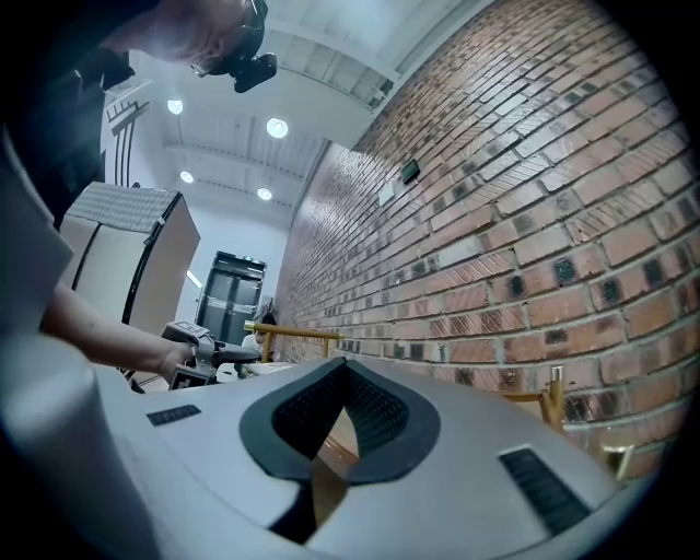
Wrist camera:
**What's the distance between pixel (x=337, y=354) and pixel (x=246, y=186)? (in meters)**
Roughly 6.05 m.

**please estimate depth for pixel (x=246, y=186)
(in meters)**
Looks like 4.66 m.

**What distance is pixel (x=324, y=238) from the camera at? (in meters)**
I'd say 1.46 m.

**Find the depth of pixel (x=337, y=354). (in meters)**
Roughly 0.78 m from the viewpoint.

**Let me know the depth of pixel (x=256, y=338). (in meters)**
That's 2.06 m.

